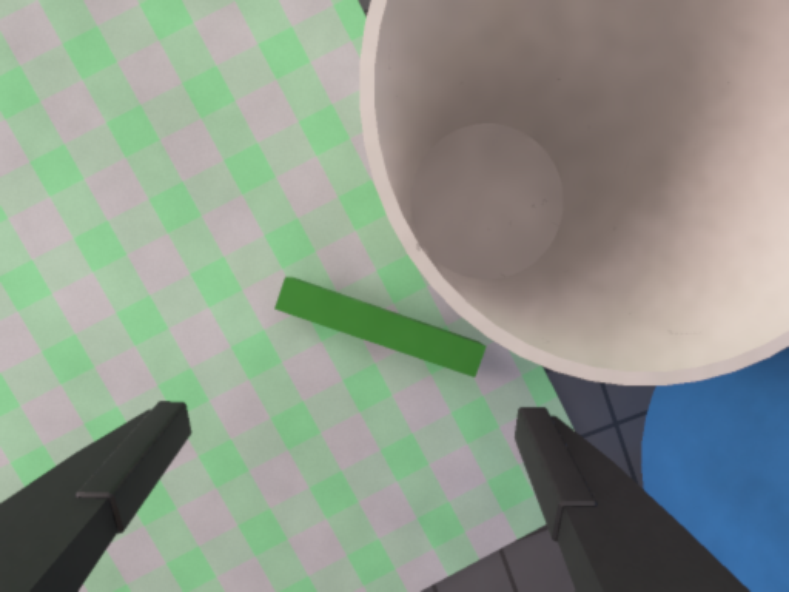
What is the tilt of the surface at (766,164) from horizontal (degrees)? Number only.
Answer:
83
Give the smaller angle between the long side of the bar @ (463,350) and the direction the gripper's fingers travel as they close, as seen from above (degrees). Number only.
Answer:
19
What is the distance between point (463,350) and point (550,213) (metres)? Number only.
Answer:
0.054
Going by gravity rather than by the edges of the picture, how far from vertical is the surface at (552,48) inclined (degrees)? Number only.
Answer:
8
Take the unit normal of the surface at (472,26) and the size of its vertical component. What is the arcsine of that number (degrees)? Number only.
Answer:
7
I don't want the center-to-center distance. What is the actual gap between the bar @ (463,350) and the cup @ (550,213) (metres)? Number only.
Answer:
0.017
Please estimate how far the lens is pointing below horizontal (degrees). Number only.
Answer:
86
